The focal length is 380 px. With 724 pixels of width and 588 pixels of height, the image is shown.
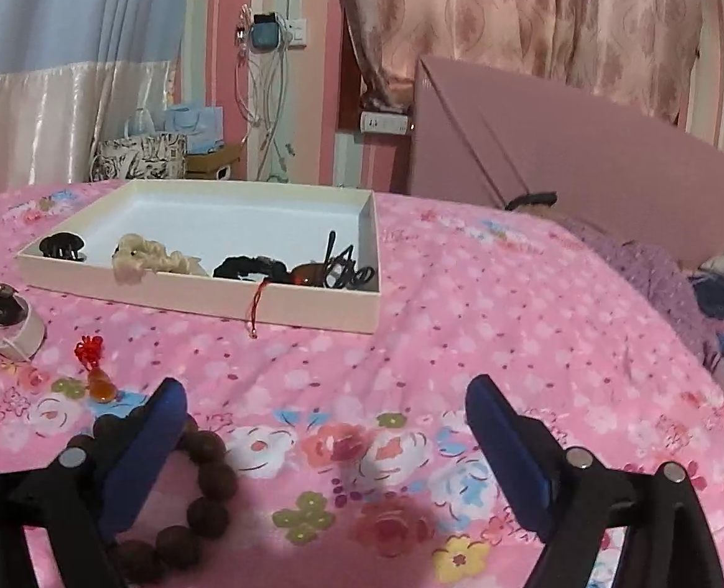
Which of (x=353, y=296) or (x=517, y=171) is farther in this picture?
(x=517, y=171)

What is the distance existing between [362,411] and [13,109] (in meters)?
0.80

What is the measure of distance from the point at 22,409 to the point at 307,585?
187 millimetres

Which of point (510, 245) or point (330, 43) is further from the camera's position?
point (330, 43)

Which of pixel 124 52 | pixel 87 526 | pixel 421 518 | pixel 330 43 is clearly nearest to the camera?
pixel 87 526

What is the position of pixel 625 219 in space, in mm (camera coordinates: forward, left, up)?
(1098, -932, 239)

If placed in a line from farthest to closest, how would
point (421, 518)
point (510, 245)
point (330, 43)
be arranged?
1. point (330, 43)
2. point (510, 245)
3. point (421, 518)

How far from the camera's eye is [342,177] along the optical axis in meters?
1.19

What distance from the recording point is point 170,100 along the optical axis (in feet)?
3.42

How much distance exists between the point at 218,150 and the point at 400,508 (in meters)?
1.06

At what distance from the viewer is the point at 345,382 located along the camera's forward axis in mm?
227

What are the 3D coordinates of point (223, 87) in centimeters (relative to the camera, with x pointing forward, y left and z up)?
(103.6, 42.8, 65.4)

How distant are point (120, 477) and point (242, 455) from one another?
0.378ft

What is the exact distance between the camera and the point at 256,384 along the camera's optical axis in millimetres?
217

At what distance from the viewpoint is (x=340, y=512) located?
0.494 feet

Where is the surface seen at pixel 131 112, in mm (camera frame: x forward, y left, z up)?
(869, 655, 522)

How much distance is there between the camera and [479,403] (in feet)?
0.34

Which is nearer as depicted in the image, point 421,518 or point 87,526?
point 87,526

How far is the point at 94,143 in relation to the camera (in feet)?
2.24

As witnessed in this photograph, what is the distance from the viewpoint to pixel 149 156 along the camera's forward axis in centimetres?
74.9

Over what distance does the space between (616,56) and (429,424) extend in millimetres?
1427

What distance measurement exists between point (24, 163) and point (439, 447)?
86.0 cm

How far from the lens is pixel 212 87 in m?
1.03
